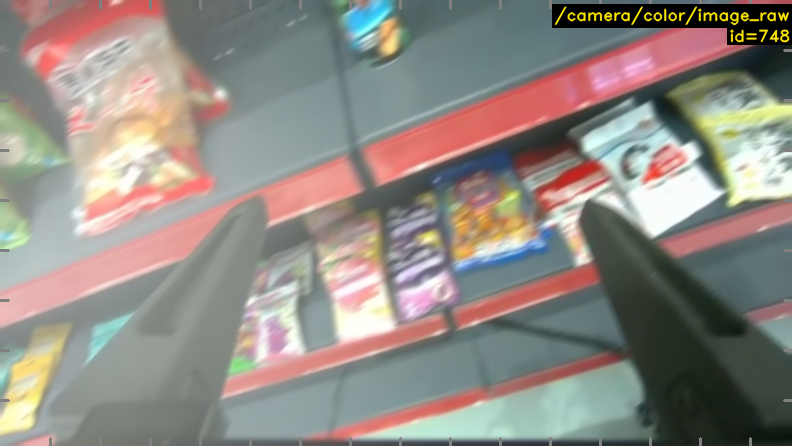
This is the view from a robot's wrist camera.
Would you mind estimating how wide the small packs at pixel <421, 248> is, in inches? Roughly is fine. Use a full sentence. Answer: For the small packs at pixel <421, 248>, the width is 5 inches.
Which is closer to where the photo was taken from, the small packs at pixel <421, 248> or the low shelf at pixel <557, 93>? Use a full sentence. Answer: Measured from the camera, the closer of the small packs at pixel <421, 248> and the low shelf at pixel <557, 93> is the low shelf.
